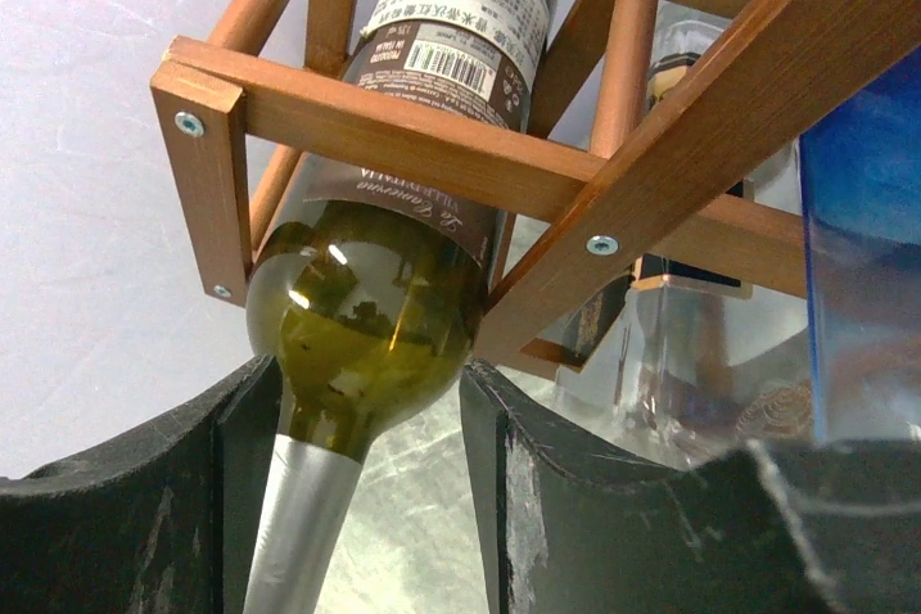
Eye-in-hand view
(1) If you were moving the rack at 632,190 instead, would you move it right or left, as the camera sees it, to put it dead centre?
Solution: left
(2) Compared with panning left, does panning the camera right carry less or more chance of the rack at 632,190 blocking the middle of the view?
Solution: more
